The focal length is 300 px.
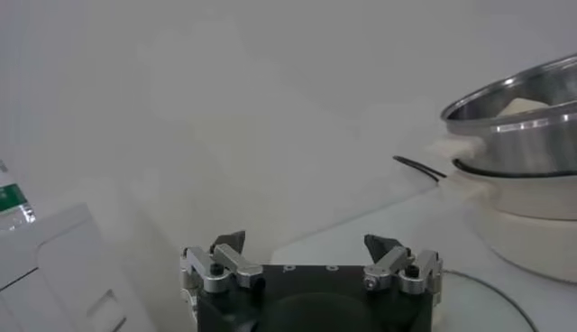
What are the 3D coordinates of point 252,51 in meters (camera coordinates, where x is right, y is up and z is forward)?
(-0.084, 0.258, 0.664)

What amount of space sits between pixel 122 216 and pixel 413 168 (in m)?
0.745

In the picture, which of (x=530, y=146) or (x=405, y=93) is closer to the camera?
(x=530, y=146)

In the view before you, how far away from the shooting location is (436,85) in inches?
26.57

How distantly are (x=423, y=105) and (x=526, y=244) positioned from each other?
0.394m

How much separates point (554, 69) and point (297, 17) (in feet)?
1.557

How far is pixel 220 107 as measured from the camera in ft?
2.275

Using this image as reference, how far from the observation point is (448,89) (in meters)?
0.677

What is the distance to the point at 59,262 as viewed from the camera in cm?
51.8

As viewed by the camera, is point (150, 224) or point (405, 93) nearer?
point (405, 93)

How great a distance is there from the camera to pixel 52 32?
2.191 ft

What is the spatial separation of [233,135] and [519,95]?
560 millimetres

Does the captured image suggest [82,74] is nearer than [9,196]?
No

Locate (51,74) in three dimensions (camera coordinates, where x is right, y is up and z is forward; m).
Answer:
(-0.558, 0.217, 0.686)

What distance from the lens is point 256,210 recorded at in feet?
2.463

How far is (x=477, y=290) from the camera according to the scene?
39.9cm

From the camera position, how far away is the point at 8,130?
0.716 m

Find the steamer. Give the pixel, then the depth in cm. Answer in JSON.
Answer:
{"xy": [533, 91], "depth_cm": 47.8}
